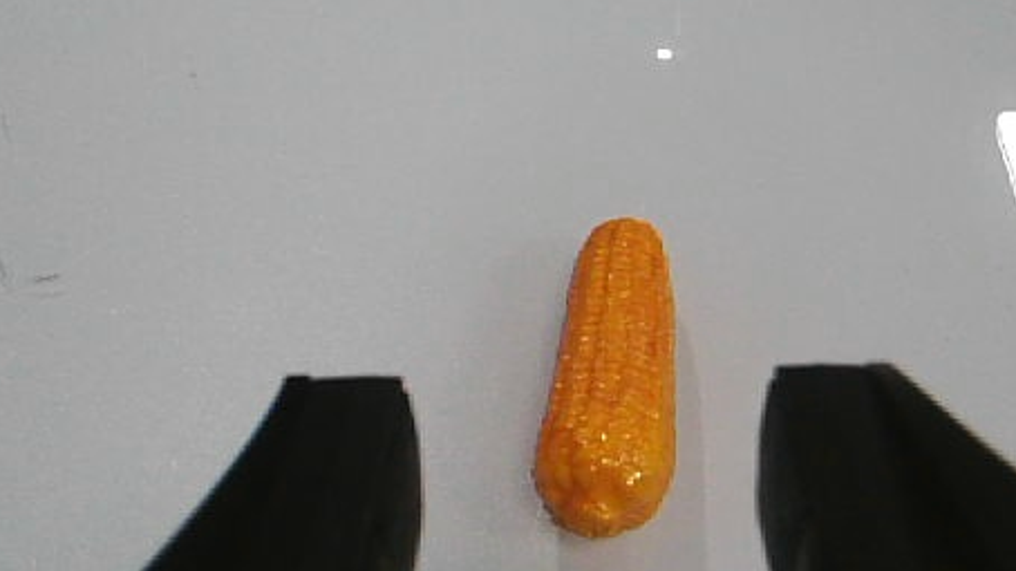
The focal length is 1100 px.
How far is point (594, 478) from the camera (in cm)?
34.4
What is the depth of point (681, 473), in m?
0.39
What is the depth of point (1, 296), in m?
0.44
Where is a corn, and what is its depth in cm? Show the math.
Pixel: (609, 435)
Opposite edges: (558, 368), (675, 389)
Apparent size = √((675 − 558)² + (389 − 368)²) = 119 px
Real size ≈ 4.0 cm
Depth = focal length × real size / apparent size = 1100 × 4.0 / 119 = 37.0 cm
